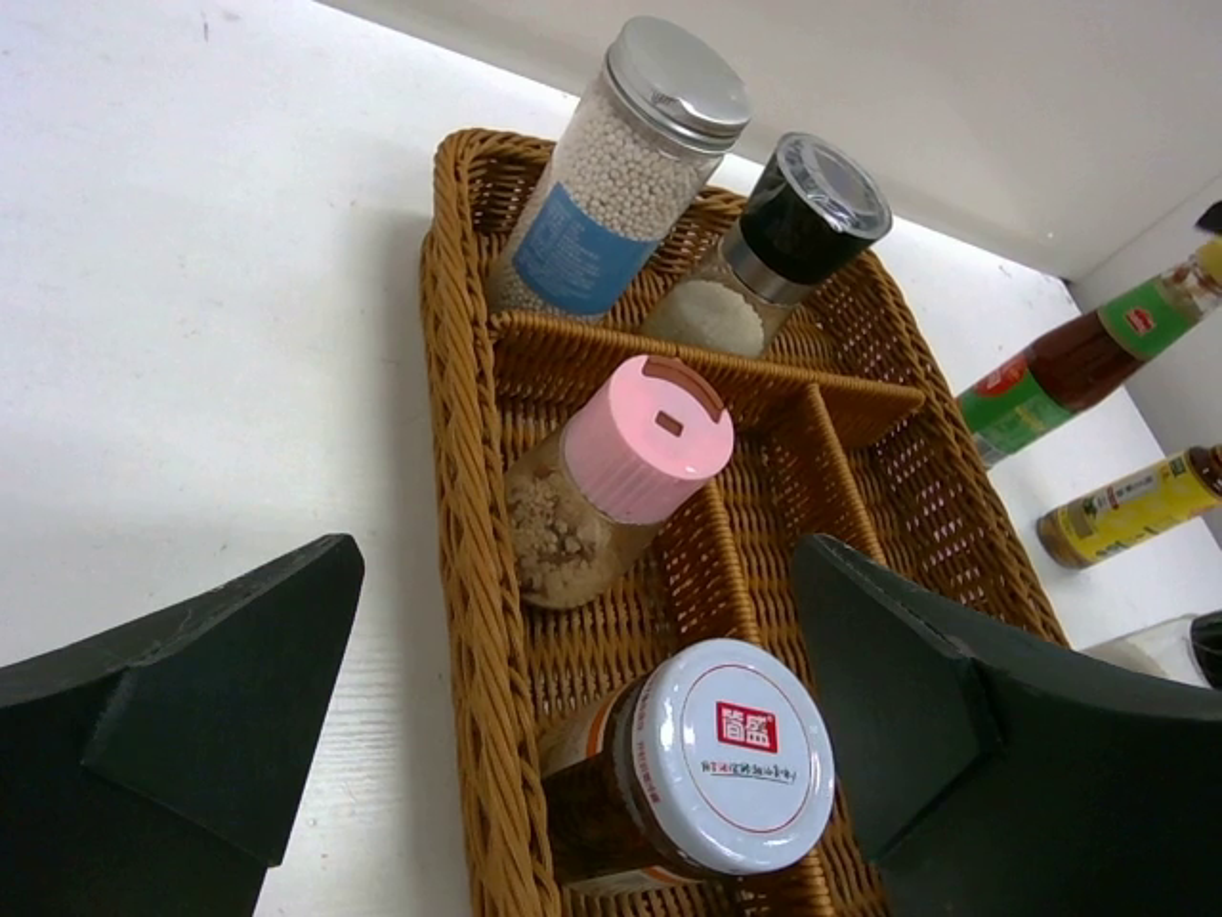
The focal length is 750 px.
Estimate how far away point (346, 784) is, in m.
0.249
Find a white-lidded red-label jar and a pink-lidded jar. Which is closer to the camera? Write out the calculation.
White-lidded red-label jar: at (697, 774), depth ≈ 19.3 cm
Pink-lidded jar: at (592, 495), depth ≈ 24.3 cm
Compare the depths: 19.3 < 24.3
Answer: white-lidded red-label jar
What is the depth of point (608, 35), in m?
0.526
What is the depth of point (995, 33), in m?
0.558
